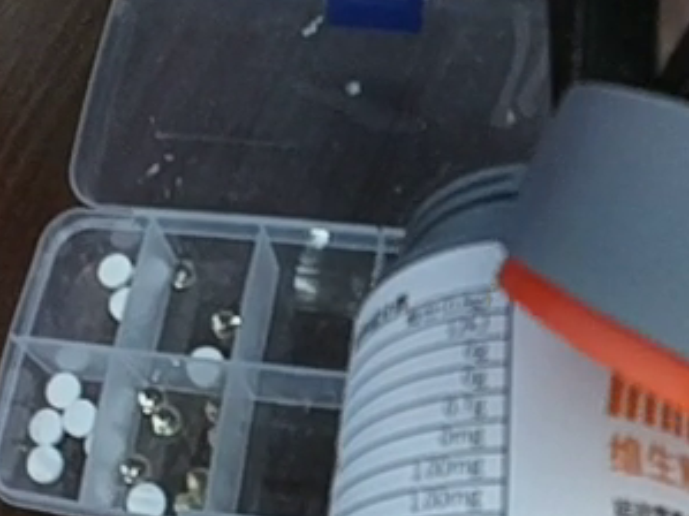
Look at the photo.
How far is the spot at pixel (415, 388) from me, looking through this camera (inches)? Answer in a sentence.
The depth of the spot at pixel (415, 388) is 3.4 inches.
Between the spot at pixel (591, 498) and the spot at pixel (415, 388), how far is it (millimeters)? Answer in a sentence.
The spot at pixel (415, 388) and the spot at pixel (591, 498) are 24 millimeters apart.
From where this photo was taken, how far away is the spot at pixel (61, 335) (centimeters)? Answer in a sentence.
Measured from the camera, the spot at pixel (61, 335) is 17.3 centimeters away.
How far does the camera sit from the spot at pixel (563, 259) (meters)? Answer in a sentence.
The camera is separated from the spot at pixel (563, 259) by 0.052 meters.
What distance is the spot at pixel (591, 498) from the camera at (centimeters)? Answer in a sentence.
The spot at pixel (591, 498) sits 7.0 centimeters from the camera.
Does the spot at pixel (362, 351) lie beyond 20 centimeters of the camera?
No.
